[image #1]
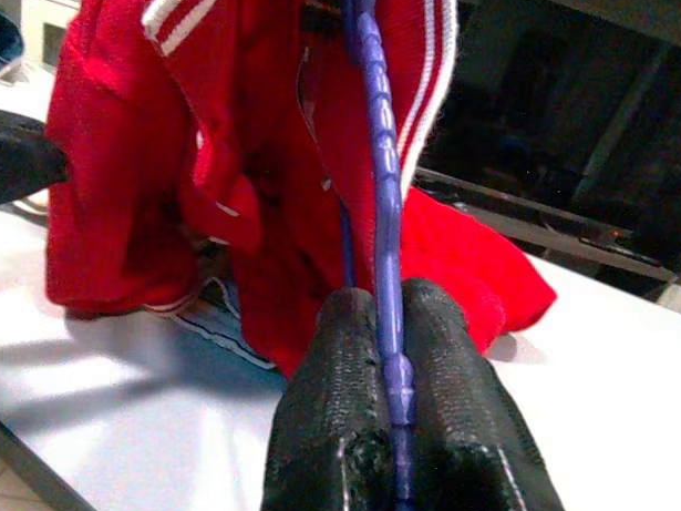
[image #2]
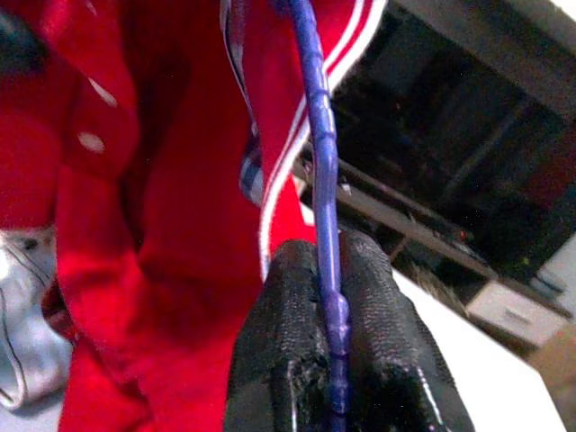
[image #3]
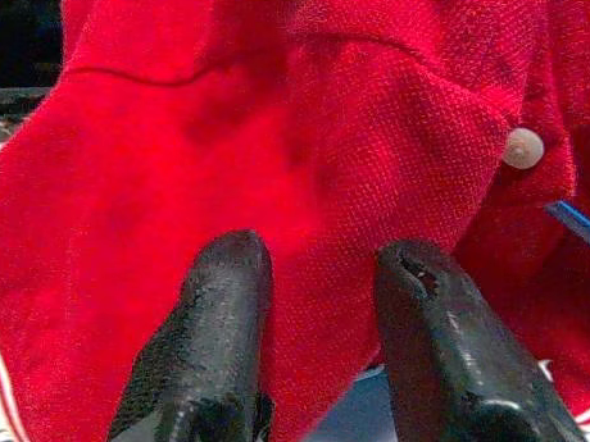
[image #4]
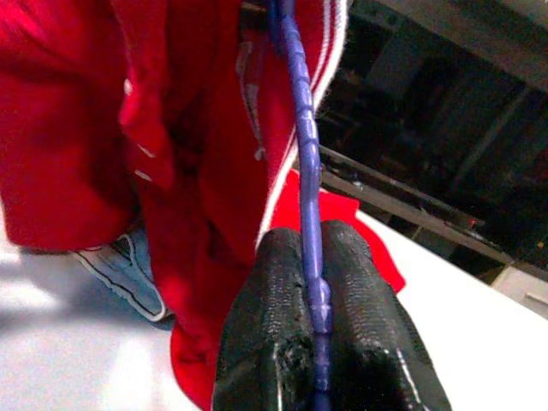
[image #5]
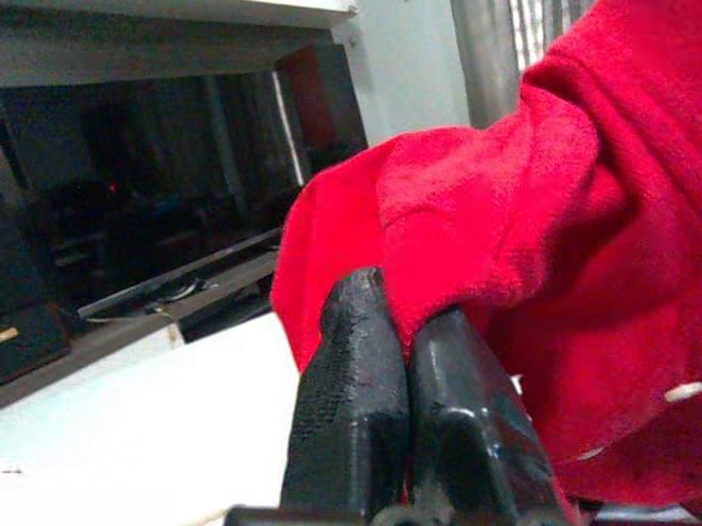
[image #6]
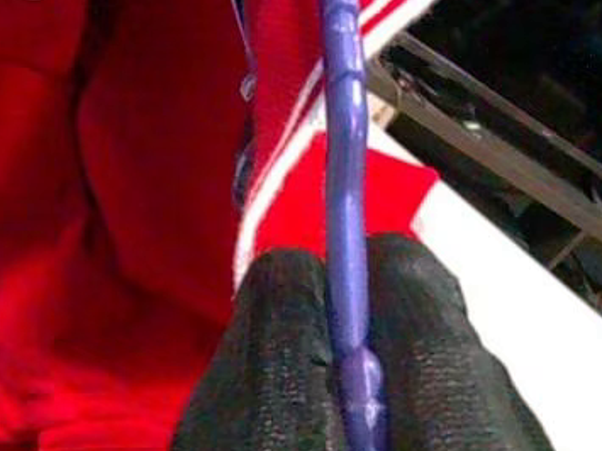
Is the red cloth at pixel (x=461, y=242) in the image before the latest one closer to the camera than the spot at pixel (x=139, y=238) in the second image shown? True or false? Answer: True
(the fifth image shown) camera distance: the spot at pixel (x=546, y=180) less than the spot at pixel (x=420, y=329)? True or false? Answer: False
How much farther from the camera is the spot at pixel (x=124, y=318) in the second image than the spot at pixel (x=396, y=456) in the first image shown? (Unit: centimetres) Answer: 13.0 cm
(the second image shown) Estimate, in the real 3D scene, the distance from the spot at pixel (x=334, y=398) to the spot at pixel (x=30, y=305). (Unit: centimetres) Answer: Around 24.1 cm
